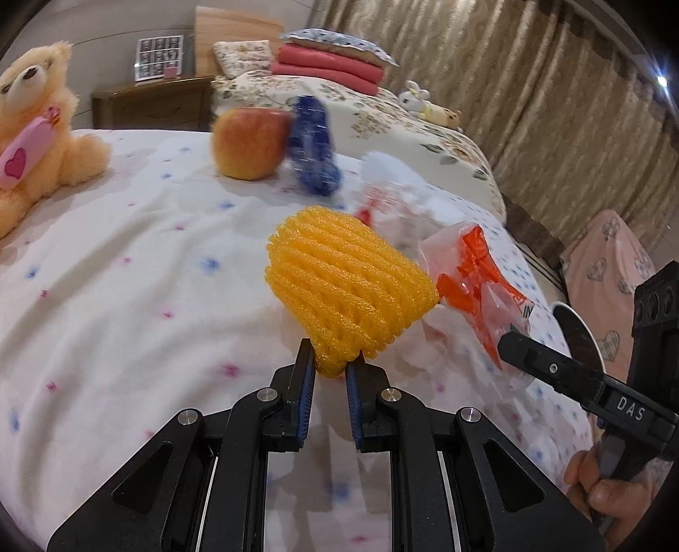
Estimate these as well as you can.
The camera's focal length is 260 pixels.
> closer to camera: the blue wrapper located at <315, 147> or the surface at <246, 255>?
Going with the surface at <246, 255>.
> Figure out whether the surface at <444, 194> or the bed located at <127, 297> is nearer the camera.
The bed located at <127, 297>.
> Please determine how far apart the blue wrapper located at <315, 147> and the bed located at <127, 297> are.
Close to 196 millimetres.
> Need depth of the surface at <430, 367> from the camera.
Around 156 millimetres.
> camera distance: the surface at <358, 83> less than the surface at <281, 133>?
No.
> I'd like the distance from the camera to the surface at <239, 254>.
180 millimetres from the camera.
> How much distance lies between the surface at <444, 194> and the surface at <239, 254>, point to point?
About 342 millimetres.
> Report the depth value at the surface at <243, 94>.
Depth: 923 millimetres.
